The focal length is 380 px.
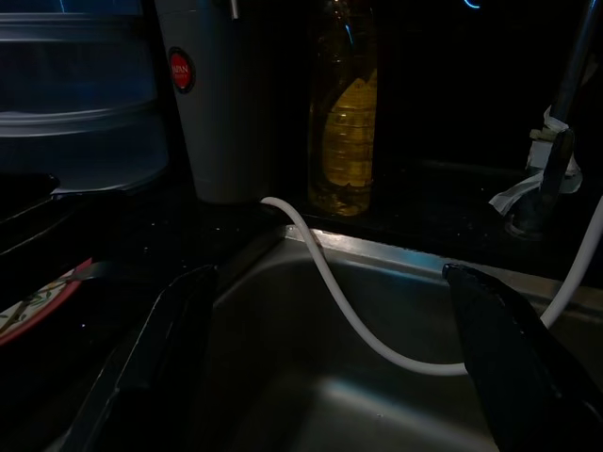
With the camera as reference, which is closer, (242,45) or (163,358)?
(163,358)

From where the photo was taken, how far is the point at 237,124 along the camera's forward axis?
17.06 inches

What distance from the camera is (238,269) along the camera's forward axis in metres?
0.397

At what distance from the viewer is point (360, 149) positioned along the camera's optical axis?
42.7 cm

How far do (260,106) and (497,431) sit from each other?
1.342 feet

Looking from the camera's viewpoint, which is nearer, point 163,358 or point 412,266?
point 163,358

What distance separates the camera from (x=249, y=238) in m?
0.421

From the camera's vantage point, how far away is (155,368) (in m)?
0.065

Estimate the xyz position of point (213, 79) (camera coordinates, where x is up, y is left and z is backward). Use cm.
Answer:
(14.8, 9.5, -40.8)

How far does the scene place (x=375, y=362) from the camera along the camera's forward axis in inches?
17.17

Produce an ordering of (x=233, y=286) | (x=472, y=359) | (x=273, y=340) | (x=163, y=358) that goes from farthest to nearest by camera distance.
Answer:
(x=273, y=340)
(x=233, y=286)
(x=472, y=359)
(x=163, y=358)

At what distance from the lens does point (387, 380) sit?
1.453 feet

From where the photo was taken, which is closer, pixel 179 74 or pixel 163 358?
pixel 163 358

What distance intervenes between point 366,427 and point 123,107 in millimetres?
494

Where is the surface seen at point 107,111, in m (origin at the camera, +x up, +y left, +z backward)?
(0.131, 0.241, -0.471)

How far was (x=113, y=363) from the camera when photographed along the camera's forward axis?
6.7 cm

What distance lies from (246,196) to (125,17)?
0.872 feet

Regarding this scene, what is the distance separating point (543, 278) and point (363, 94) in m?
0.251

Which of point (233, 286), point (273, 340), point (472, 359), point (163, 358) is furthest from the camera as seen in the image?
point (273, 340)

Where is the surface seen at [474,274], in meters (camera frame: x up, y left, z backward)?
(-0.014, -0.043, -0.094)

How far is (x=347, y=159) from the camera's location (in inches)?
17.31

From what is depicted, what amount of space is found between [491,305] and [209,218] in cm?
39.5

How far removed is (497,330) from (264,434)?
1.370ft
